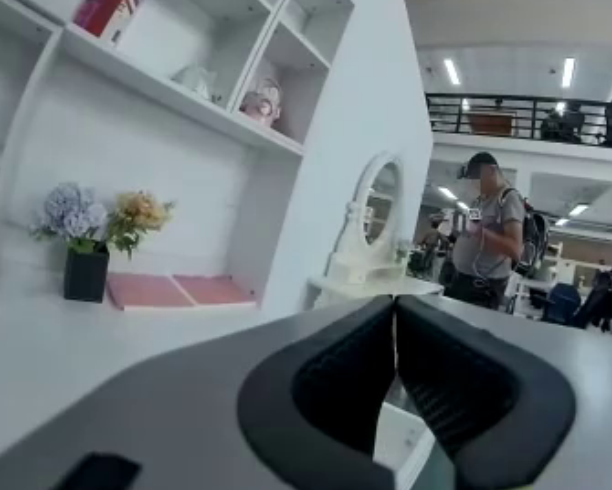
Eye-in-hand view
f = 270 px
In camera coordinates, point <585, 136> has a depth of 255 centimeters.
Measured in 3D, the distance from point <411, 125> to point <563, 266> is 533 centimeters.
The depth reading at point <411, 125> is 189 centimeters.
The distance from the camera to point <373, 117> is 147 centimeters.
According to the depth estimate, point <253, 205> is 98 centimeters from the camera.
